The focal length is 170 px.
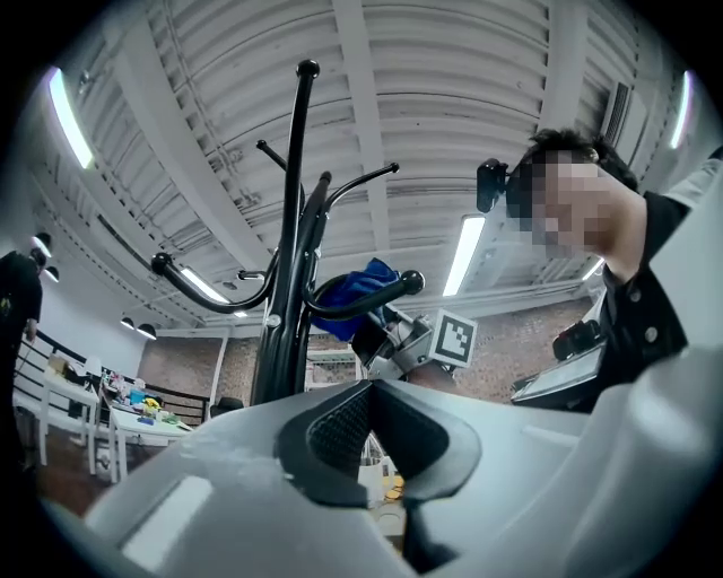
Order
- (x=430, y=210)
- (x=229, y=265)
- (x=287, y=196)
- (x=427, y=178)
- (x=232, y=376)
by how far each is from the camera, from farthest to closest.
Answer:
1. (x=232, y=376)
2. (x=229, y=265)
3. (x=430, y=210)
4. (x=427, y=178)
5. (x=287, y=196)

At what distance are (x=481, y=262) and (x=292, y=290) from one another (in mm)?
2859

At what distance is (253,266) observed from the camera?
186.6cm

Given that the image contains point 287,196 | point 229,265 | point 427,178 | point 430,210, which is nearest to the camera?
point 287,196

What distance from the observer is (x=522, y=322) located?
2.555 meters

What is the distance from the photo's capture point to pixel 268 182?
1359mm

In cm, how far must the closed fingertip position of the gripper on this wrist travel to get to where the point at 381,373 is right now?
12.5

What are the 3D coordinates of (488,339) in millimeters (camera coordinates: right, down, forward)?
(2074, 770, 2539)

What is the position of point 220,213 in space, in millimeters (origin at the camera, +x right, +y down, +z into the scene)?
(-1508, -829, 1309)

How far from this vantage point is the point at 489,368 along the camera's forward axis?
2.283 meters

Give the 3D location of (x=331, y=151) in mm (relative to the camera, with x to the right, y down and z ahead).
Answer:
(-324, -1250, 1202)

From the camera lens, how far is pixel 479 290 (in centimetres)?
257.1

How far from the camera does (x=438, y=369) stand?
0.206 m

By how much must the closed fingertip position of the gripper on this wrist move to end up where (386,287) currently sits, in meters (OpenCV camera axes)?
(0.007, -0.060, 0.029)

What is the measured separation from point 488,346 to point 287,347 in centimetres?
326.3

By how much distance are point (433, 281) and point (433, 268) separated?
34.2 centimetres

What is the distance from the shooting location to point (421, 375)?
20.6 cm

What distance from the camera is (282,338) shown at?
0.130 metres

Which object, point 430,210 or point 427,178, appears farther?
point 430,210

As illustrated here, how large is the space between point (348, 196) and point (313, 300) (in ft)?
5.764

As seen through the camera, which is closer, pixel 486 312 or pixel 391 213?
pixel 391 213

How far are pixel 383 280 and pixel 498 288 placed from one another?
3.239 m

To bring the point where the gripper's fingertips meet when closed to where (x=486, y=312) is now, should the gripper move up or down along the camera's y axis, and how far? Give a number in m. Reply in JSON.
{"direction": "down", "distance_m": 0.266}

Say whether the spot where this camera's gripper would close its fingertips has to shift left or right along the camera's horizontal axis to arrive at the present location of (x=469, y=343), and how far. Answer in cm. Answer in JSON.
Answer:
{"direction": "right", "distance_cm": 12.9}

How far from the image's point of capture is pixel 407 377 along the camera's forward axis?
21.4 cm

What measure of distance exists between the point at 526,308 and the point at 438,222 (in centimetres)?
271.2

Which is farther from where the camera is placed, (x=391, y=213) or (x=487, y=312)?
(x=487, y=312)
